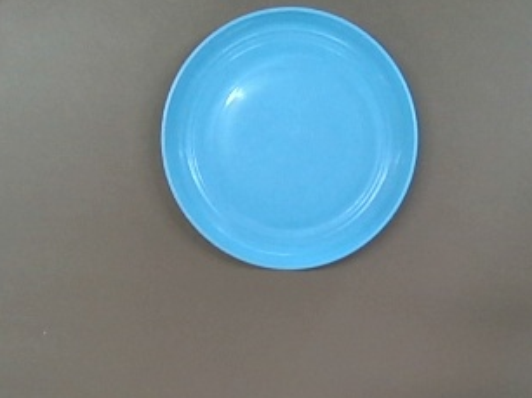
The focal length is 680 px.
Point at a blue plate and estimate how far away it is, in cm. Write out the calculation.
Pixel: (287, 120)
Opposite edges: (289, 7), (289, 268)
Apparent span = 268 - 7 = 261 px
Real span ≈ 20.1 cm
Distance = focal length * real span / apparent span = 680 * 20.1 / 261 = 52.4 cm
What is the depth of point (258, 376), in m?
0.589
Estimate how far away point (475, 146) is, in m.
0.541
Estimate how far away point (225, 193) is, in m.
0.548
